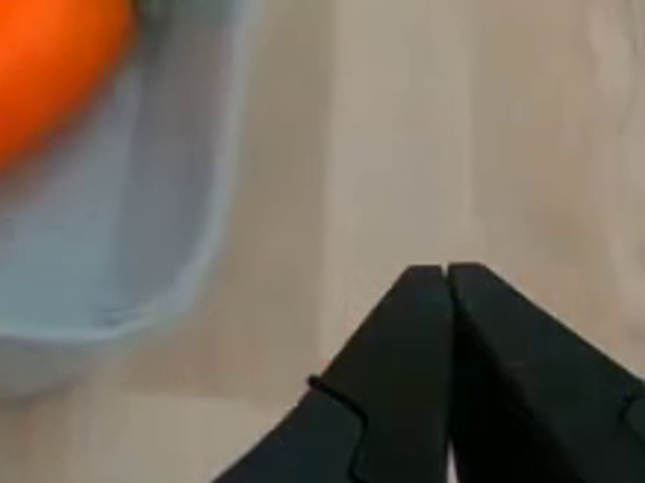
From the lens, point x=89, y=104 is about 24cm away.
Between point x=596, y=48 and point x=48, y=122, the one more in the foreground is point x=48, y=122.
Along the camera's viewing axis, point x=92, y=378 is 22cm out.
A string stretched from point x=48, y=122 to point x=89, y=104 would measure 2cm.
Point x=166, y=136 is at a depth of 24cm.
